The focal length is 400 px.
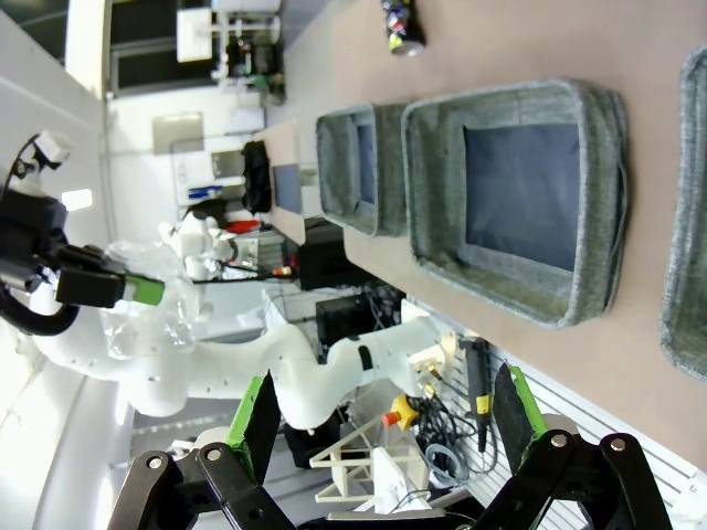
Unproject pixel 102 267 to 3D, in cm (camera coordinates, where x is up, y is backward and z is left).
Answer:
(0.5, -30.5, 21.6)

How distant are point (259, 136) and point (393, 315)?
155.3 cm

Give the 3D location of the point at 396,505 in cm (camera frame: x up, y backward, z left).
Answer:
(-67.4, -104.3, -12.7)

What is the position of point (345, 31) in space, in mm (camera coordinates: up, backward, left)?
(547, -806, 16)

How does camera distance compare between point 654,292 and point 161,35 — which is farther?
point 161,35

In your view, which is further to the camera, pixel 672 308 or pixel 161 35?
pixel 161 35

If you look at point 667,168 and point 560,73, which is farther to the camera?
point 560,73

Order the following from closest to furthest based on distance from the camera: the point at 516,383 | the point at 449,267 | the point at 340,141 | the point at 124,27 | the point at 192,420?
the point at 516,383 < the point at 449,267 < the point at 340,141 < the point at 192,420 < the point at 124,27

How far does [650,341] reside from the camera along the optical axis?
303mm

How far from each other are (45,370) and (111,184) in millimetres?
3917

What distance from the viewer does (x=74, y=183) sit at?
367.3cm

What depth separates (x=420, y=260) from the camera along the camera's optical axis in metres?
0.551

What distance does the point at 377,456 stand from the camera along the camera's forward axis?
1184 millimetres

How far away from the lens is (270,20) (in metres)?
4.984

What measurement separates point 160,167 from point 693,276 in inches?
252.87

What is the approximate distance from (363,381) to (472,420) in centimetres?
26.0

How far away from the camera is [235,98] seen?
226.95 inches

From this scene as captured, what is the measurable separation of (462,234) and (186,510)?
518 mm

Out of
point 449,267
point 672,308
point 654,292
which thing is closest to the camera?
point 672,308

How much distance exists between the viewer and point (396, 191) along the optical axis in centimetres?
62.3

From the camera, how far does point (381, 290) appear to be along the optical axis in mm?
2929

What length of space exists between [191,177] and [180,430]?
12.231ft

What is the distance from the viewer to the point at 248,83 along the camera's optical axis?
527.1 centimetres
